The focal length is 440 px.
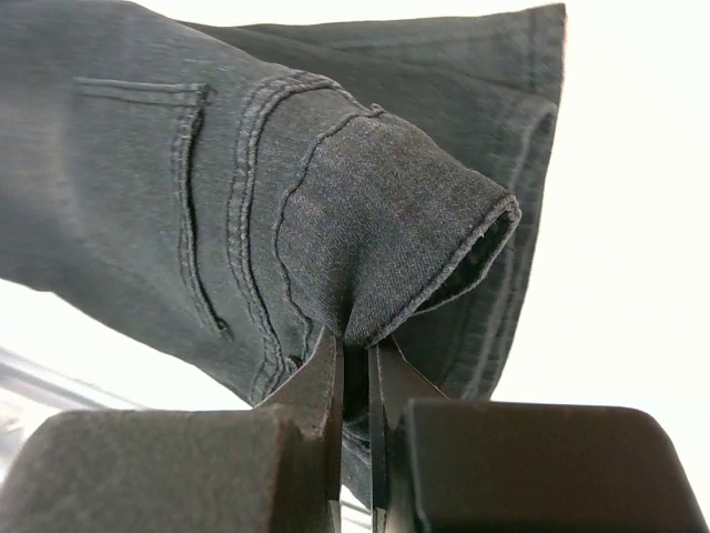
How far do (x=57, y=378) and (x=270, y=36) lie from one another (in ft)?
0.982

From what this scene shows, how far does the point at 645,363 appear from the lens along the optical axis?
0.215 metres

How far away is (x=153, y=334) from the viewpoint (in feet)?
0.718

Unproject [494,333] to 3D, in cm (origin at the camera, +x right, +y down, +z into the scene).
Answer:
(5.8, 2.8, 18.9)

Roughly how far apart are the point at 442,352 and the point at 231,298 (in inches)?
3.58

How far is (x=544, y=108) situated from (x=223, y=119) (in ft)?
0.432

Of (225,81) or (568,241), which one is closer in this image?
(225,81)

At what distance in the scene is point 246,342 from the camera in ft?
0.606

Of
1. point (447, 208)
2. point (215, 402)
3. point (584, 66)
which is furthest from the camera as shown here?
point (215, 402)

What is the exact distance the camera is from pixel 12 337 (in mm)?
341

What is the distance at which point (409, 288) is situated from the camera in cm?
12.0

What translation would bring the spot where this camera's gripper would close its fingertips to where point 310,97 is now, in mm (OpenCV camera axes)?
(-16, -84, 4)

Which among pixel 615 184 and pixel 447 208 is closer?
pixel 447 208

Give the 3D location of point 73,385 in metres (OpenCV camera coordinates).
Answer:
(-0.219, 0.089, 0.330)

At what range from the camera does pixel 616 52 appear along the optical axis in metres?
0.195

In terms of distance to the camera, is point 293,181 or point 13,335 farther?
point 13,335

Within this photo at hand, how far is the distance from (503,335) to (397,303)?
8.9cm

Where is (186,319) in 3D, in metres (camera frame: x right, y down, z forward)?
(-0.081, 0.023, 0.203)

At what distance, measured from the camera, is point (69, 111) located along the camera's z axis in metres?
0.186

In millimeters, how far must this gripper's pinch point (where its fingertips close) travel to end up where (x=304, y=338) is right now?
17

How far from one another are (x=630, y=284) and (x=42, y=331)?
39.6cm

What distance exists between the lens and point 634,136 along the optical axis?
19.9 cm

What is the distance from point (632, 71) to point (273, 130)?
0.540ft

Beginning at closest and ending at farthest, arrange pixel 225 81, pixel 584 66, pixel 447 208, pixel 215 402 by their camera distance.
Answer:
pixel 447 208, pixel 225 81, pixel 584 66, pixel 215 402

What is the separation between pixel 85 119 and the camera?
0.183 m

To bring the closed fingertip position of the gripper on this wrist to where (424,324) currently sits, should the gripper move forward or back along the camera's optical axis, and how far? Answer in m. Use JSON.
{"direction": "forward", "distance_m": 0.033}

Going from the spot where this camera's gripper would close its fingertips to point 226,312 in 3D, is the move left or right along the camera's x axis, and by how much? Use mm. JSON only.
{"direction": "left", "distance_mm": 54}
